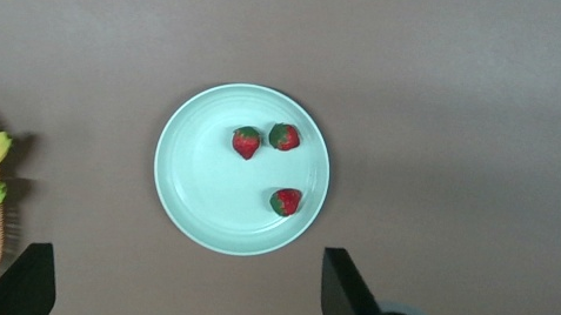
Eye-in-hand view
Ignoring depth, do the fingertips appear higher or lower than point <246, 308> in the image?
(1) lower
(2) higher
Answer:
2
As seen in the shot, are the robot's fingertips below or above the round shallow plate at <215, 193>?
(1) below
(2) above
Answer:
1
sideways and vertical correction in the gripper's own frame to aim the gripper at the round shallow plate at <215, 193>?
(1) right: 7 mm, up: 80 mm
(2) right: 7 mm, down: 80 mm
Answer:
2
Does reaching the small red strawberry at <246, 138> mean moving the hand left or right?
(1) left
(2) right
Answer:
2
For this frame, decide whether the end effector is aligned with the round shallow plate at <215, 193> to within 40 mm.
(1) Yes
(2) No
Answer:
2
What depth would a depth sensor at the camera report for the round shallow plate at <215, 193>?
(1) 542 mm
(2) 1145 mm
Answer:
1
